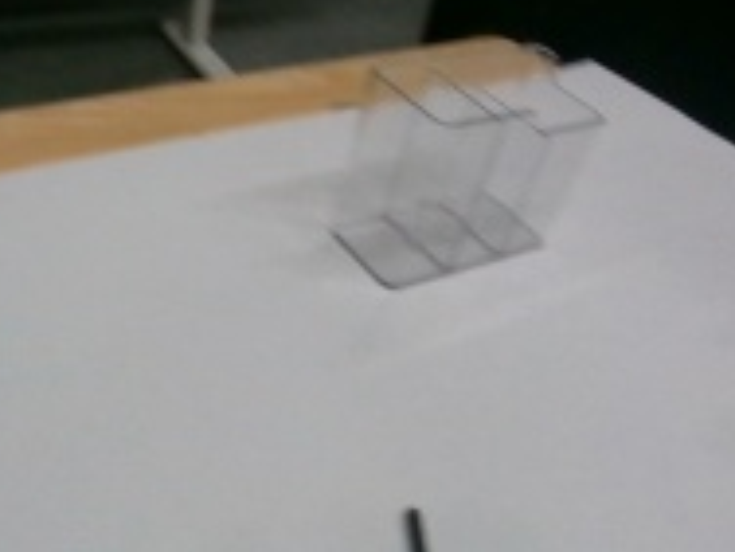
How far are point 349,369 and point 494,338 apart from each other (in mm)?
87

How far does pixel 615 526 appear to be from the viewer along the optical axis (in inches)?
14.68

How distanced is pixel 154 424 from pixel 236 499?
50 mm

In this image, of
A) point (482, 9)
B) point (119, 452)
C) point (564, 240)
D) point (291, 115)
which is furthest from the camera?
point (482, 9)

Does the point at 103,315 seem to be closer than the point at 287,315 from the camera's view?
Yes

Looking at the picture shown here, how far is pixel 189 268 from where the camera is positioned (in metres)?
0.44

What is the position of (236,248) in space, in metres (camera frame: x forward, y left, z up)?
(0.460, 0.072, 0.015)

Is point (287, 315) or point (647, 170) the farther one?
point (647, 170)

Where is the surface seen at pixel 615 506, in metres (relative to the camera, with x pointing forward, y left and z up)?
(0.382, -0.108, -0.102)

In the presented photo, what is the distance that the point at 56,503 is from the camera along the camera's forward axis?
30.7cm

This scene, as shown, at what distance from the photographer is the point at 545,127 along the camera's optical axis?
1.494 ft

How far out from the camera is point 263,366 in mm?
394

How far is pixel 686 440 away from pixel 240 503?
0.743 ft

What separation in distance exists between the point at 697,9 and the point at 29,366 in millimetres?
1377

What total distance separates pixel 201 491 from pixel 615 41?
1.46 metres

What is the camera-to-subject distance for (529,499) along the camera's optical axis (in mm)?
373

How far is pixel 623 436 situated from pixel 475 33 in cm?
140.7

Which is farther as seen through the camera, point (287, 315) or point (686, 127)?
point (686, 127)

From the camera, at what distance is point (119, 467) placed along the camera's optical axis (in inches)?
12.88

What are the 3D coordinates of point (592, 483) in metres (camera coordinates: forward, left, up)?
(0.390, -0.100, -0.094)

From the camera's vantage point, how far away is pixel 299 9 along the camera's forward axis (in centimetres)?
236.2

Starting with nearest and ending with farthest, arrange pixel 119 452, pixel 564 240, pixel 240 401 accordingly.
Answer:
pixel 119 452, pixel 240 401, pixel 564 240

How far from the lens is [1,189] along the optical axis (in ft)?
1.47
